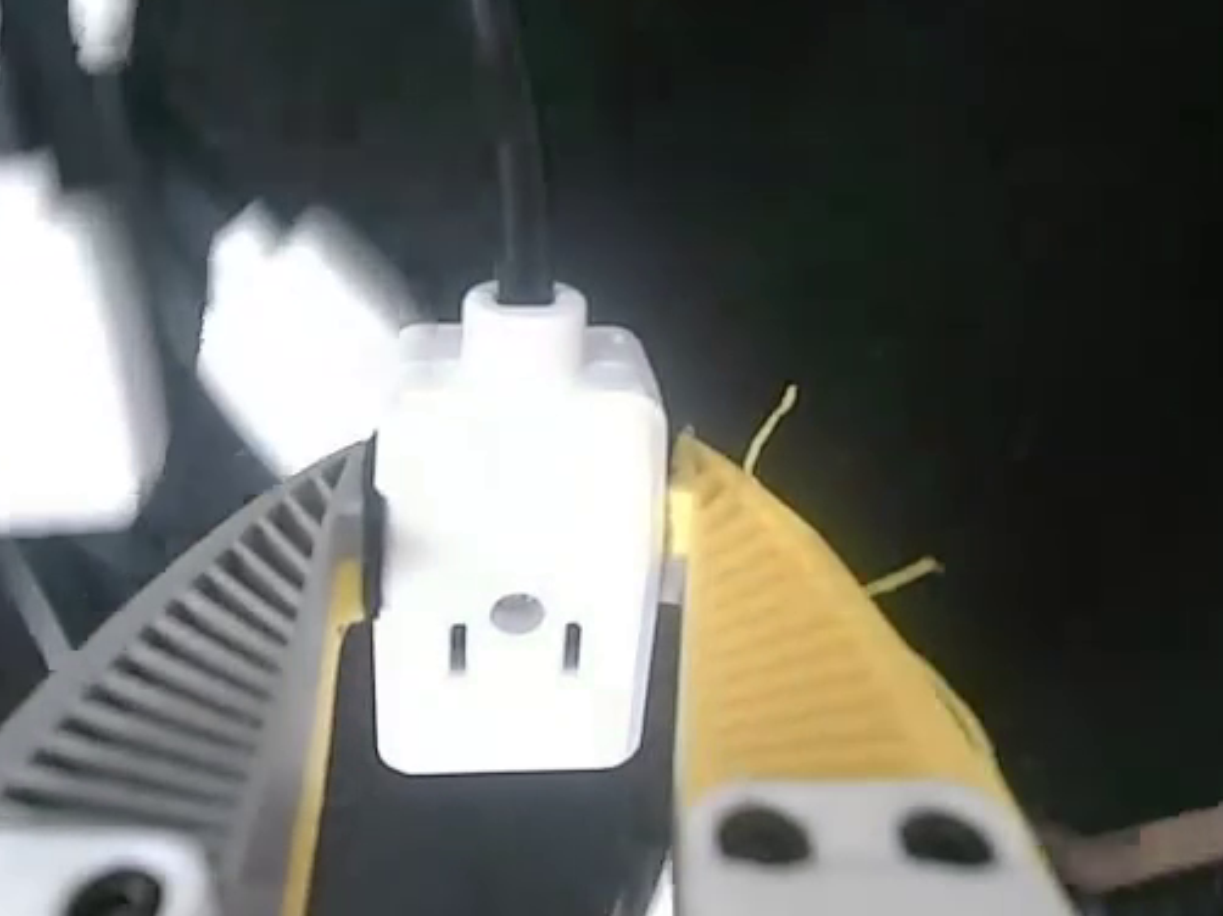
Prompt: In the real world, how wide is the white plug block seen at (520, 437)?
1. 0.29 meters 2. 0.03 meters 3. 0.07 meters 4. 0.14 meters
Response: 2

